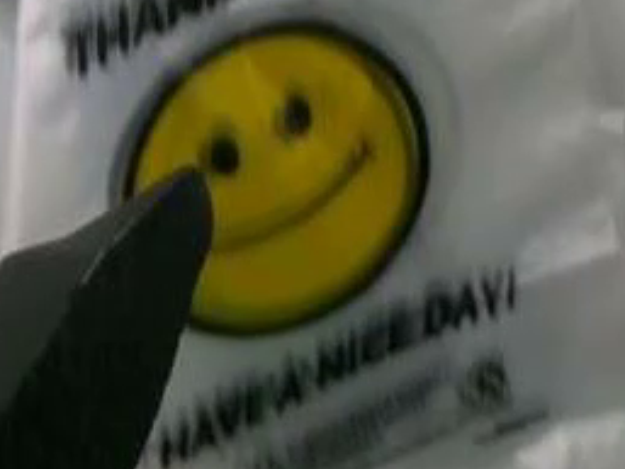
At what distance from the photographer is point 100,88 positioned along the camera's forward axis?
0.401m

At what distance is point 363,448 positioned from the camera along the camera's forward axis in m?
0.408

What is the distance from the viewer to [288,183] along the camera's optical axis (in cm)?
38.8

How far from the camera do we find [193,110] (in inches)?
15.39

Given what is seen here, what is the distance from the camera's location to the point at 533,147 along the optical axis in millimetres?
347

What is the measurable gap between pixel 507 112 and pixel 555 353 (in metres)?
0.090

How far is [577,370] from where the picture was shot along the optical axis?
0.362 m

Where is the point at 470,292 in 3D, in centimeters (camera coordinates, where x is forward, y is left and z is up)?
(37.7, -7.7, -2.1)

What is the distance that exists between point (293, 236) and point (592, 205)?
14.4 cm

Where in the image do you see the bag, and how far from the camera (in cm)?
[319,198], 38.7 cm

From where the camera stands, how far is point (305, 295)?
0.400 metres

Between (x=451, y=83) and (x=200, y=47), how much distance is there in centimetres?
12.0

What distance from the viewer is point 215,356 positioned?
41.6cm

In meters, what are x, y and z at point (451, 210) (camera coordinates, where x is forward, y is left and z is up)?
(0.370, -0.066, 0.009)

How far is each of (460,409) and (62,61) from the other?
233 millimetres
